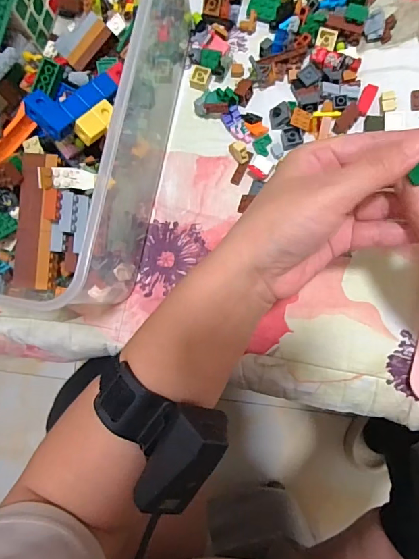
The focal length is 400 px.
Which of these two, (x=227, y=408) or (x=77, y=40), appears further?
(x=227, y=408)

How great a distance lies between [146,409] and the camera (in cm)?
25.0

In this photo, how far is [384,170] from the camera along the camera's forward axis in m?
0.21

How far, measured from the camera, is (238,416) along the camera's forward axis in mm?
792

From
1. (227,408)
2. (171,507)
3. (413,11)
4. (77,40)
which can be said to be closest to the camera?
(171,507)

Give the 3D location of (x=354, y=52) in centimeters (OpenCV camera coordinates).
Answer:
(12.7, -19.4, 34.9)

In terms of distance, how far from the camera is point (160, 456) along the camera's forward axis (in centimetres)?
23.6

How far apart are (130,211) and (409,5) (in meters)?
0.30

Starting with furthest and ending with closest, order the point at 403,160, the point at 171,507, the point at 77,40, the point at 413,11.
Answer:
the point at 77,40
the point at 413,11
the point at 171,507
the point at 403,160

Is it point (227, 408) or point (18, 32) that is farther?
point (227, 408)

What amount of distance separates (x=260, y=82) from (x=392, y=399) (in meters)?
0.30

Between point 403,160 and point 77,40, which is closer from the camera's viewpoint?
point 403,160

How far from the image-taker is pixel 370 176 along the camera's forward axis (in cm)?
20.7

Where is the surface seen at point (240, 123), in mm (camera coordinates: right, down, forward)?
(29, -136, 357)

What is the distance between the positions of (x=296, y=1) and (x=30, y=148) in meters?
0.27

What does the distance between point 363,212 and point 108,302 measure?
0.22 m

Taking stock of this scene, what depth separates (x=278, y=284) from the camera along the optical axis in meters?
0.24

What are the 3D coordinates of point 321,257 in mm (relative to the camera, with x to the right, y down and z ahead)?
(73, -13, 255)

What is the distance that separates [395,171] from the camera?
0.685ft

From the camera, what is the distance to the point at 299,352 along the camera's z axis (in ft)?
1.10

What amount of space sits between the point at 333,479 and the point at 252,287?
677 mm

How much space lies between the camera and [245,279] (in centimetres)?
23.0

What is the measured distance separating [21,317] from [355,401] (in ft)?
1.01
